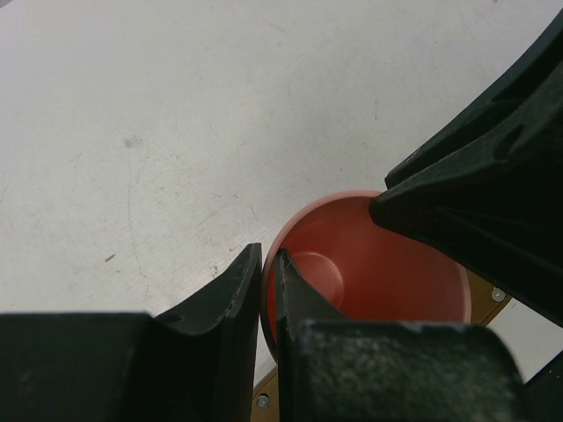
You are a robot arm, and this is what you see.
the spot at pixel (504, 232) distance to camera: 10.1 centimetres
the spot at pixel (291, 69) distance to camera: 39.5 centimetres
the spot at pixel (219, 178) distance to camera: 37.3 centimetres
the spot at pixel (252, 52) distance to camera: 40.1 centimetres
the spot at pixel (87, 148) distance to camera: 38.7 centimetres
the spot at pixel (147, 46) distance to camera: 41.0 centimetres
